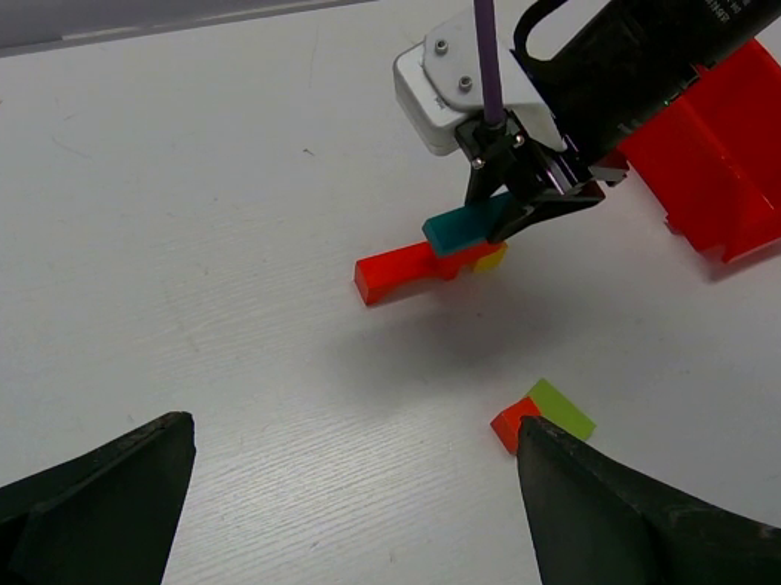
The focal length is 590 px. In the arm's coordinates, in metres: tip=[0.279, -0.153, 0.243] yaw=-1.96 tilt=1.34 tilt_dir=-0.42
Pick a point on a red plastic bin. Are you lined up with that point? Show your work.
Red plastic bin: at (722, 162)
Going straight down, the gripper lands at: (311, 555)
Offset right in the image ≈ 0.285 m
Offset up in the image ≈ 0.273 m
Image right, in the arm's axes = (cos(yaw), sin(yaw)) = (cos(-1.96), sin(-1.96)) = (-0.379, -0.925)
Image up, in the arm's axes = (-sin(yaw), cos(yaw)) = (0.925, -0.379)
Move = offset right * image right + offset up * image up = 0.285 * (-0.379, -0.925) + 0.273 * (0.925, -0.379) = (0.145, -0.367) m
Goal = tip + move = (0.279, -0.153) + (0.145, -0.367) = (0.424, -0.520) m
Distance to move = sqrt(0.145^2 + (-0.367)^2) = 0.395 m
Lined up (within 0.02 m)? 0.395 >= 0.02, so no
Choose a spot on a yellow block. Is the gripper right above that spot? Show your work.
Yellow block: at (489, 263)
Going straight down, the gripper lands at: (311, 555)
Offset right in the image ≈ 0.123 m
Offset up in the image ≈ 0.216 m
Image right, in the arm's axes = (cos(yaw), sin(yaw)) = (cos(-1.96), sin(-1.96)) = (-0.379, -0.925)
Image up, in the arm's axes = (-sin(yaw), cos(yaw)) = (0.925, -0.379)
Move = offset right * image right + offset up * image up = 0.123 * (-0.379, -0.925) + 0.216 * (0.925, -0.379) = (0.153, -0.196) m
Goal = tip + move = (0.279, -0.153) + (0.153, -0.196) = (0.432, -0.349) m
Distance to move = sqrt(0.153^2 + (-0.196)^2) = 0.249 m
Lined up (within 0.02 m)? 0.249 >= 0.02, so no
